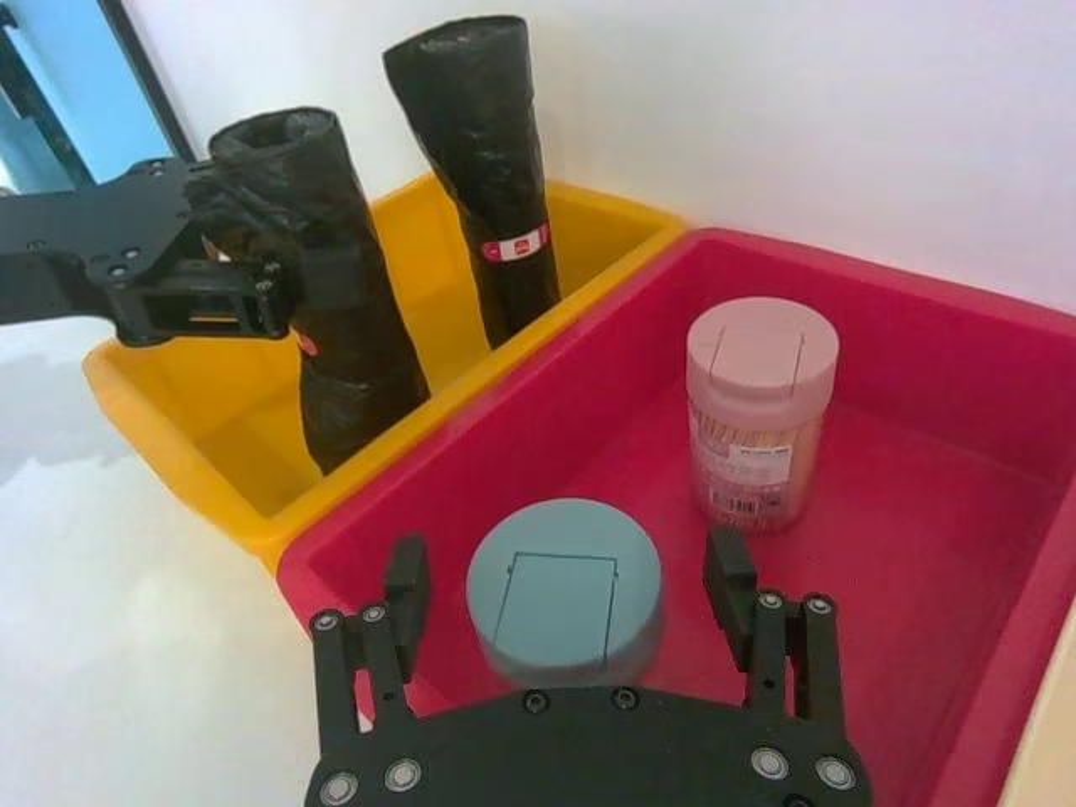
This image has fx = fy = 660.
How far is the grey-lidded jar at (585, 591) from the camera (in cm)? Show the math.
True span ~ 4.9 cm
Edges: (466, 591), (661, 591)
Apparent span = 661 - 466 = 195 px
Depth = focal length * true span / apparent span = 660 * 4.9 / 195 = 16.6 cm
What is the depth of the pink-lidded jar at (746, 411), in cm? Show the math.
True span ~ 4.5 cm
Edges: (688, 403), (823, 422)
Apparent span = sqrt((823 - 688)**2 + (422 - 403)**2) = 136 px
Depth = focal length * true span / apparent span = 660 * 4.5 / 136 = 21.8 cm
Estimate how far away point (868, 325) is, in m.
0.268
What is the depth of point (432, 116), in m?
0.261
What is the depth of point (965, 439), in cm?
26.5
